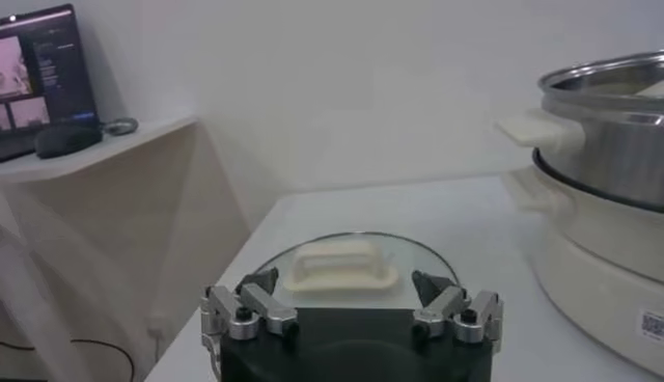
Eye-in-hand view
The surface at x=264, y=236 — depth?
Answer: 61 cm
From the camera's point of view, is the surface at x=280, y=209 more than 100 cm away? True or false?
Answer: false
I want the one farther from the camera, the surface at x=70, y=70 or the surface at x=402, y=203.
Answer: the surface at x=70, y=70
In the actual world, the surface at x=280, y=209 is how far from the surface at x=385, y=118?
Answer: 28 cm
